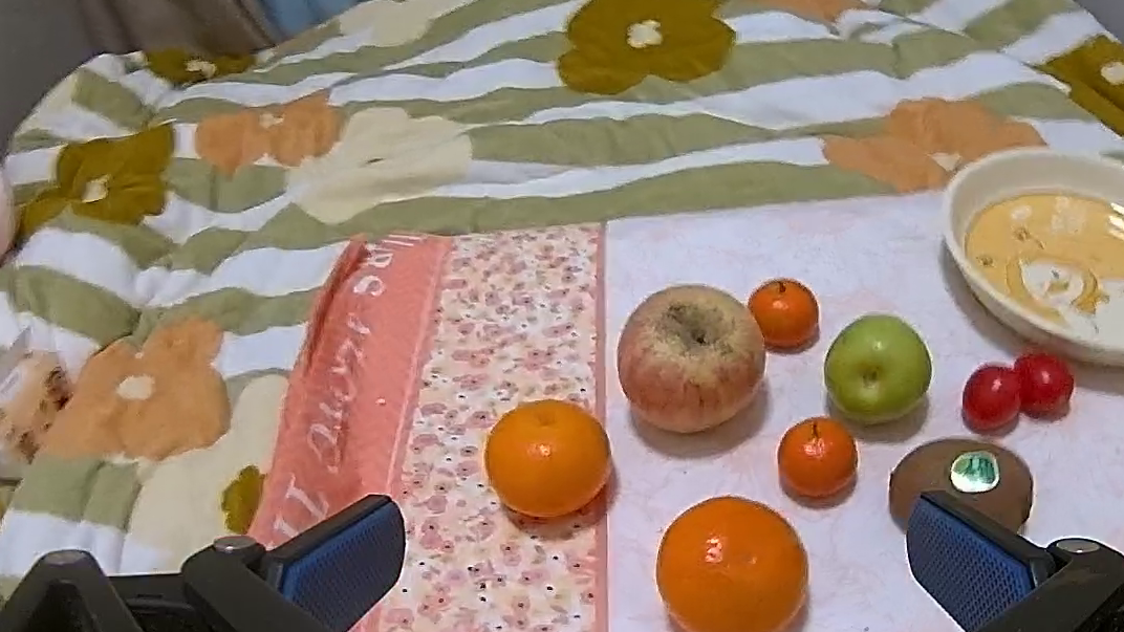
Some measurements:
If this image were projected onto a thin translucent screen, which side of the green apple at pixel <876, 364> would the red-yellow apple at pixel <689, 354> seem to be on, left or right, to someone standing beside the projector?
left
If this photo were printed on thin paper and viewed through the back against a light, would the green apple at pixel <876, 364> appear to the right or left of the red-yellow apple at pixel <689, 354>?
left
